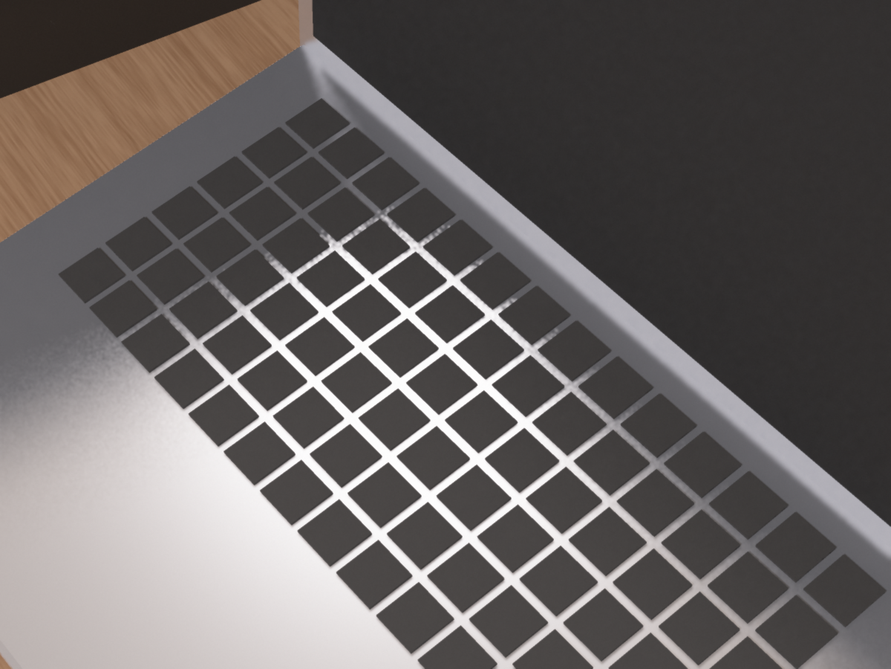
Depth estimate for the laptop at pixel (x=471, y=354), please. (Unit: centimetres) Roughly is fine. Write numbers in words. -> sixty centimetres
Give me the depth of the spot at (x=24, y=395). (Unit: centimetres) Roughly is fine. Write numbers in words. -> sixty-one centimetres
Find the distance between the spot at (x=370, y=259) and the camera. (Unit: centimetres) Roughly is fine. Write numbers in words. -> sixty-three centimetres
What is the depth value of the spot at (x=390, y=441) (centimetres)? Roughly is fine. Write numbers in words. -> fifty-nine centimetres
